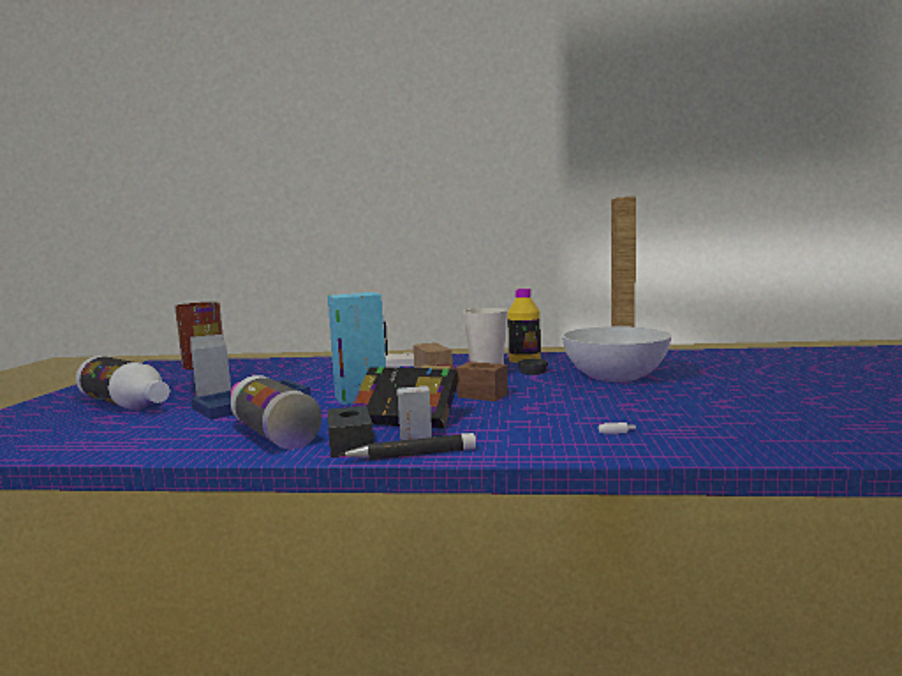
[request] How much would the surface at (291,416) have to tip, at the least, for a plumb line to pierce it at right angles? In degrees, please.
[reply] 90°
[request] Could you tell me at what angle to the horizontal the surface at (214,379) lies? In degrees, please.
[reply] 90°
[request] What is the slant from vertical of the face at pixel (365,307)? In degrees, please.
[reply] 0°
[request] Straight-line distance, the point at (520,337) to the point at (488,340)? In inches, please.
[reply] 5 in
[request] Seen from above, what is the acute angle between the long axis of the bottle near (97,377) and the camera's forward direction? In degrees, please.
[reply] 52°
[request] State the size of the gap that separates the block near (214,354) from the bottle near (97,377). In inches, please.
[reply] 2 in
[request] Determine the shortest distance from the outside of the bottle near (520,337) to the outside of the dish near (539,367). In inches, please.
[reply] 2 in
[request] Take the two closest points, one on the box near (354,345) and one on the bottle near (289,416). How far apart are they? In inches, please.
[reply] 3 in
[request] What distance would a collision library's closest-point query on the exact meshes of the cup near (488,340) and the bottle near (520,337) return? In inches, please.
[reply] 3 in
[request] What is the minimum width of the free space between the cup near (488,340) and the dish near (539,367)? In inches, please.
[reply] 1 in
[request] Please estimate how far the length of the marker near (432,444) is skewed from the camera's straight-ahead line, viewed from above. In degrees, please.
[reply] 80°
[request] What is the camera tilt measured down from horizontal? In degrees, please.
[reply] 9°
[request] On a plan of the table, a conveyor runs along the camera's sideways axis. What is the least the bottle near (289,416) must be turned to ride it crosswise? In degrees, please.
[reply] 37°
